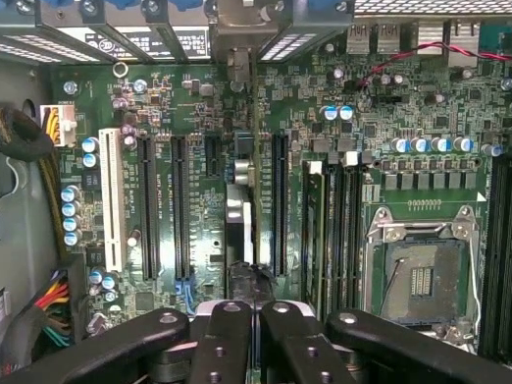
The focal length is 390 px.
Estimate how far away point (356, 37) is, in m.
0.22
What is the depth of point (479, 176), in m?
0.25
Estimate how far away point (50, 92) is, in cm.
23.0
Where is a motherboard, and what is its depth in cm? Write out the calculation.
Pixel: (332, 172)
Endpoints: (61, 176), (498, 198)
Size in the image = √((498 − 61)² + (198 − 176)²) = 438 px
Physical size ≈ 27.9 cm
Distance from the camera = focal length × physical size ÷ size in the image = 390 × 27.9 ÷ 438 = 24.8 cm
